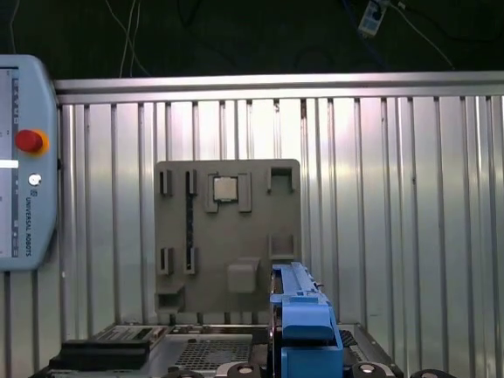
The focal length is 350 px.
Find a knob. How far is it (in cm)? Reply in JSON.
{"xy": [28, 140], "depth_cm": 45.1}
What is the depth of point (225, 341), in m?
0.427
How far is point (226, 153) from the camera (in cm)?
51.0
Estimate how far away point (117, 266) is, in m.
0.503
